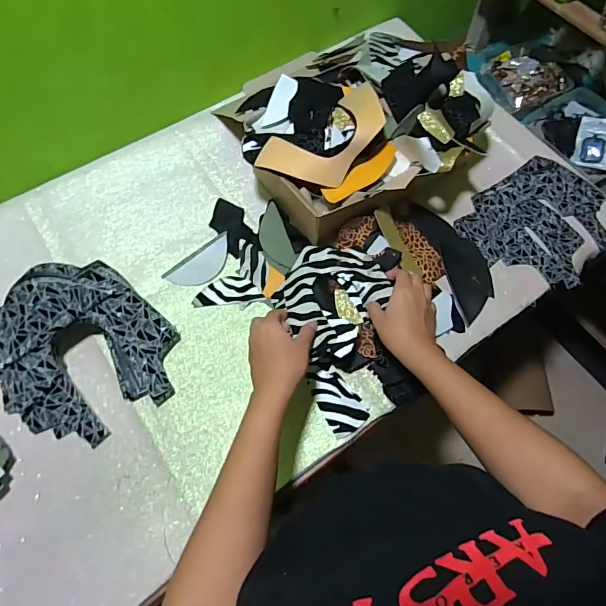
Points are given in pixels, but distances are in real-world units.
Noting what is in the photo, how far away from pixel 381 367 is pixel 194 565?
31.2cm

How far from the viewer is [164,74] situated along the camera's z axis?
69.1 centimetres

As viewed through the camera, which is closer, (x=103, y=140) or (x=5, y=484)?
(x=5, y=484)

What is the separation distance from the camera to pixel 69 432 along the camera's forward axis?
0.584 m

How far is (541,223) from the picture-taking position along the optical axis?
2.171 feet

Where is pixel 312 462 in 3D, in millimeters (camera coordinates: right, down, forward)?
(14, 194, 561)

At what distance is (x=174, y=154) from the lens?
0.742 m

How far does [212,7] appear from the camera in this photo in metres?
0.635

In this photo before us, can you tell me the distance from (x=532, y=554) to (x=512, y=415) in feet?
0.745

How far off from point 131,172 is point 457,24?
796 mm

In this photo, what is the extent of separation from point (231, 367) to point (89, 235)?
306 mm

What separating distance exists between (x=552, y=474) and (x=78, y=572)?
19.83 inches

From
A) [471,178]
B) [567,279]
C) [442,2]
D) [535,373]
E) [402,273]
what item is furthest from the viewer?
[535,373]

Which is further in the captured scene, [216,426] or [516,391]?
[516,391]

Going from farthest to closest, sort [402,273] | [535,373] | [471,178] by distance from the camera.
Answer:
[535,373]
[471,178]
[402,273]

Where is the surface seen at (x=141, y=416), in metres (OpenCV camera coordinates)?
(-0.202, 0.141, 0.589)

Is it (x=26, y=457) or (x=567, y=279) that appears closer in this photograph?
(x=26, y=457)

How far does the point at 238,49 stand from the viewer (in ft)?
2.378

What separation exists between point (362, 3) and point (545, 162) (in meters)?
0.458

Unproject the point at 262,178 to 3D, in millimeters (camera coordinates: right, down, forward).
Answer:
(-65, -204, 702)

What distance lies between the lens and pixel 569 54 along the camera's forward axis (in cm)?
96.1

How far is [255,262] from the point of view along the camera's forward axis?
0.654m

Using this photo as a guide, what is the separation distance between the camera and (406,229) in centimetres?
65.7
